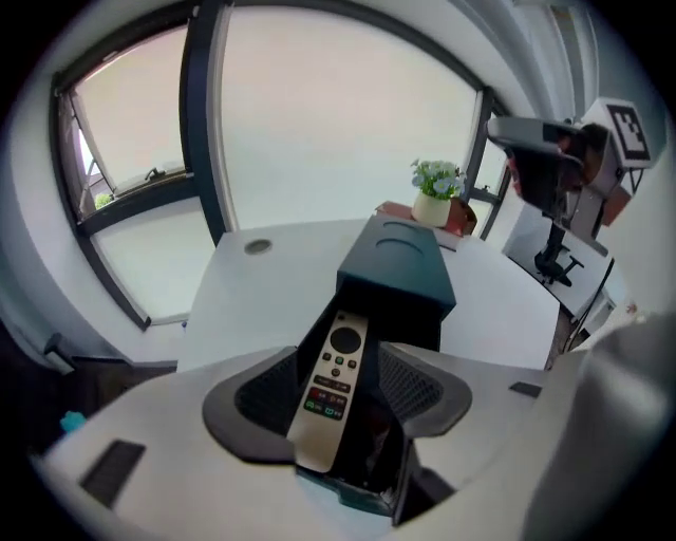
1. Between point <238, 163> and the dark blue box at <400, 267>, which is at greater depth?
point <238, 163>
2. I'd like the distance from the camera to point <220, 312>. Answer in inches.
7.9
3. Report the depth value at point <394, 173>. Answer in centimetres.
80.3
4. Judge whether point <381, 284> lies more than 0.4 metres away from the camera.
No.
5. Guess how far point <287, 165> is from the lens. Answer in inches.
24.1
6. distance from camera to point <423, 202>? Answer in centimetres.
39.0
